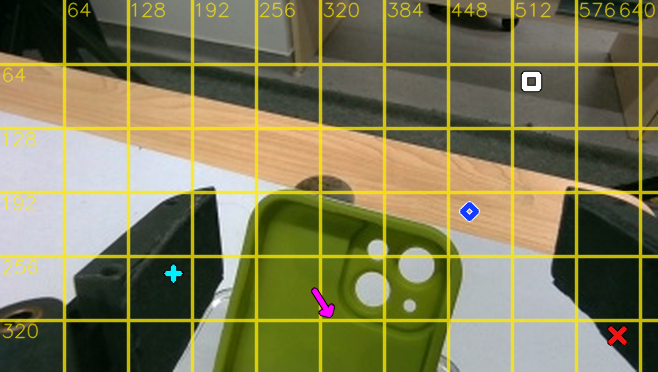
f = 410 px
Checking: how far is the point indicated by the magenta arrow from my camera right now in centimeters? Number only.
14.7

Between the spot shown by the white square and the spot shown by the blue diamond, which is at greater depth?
spot shown by the white square

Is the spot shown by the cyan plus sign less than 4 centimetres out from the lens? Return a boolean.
False

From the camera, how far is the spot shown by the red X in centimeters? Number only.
7.3

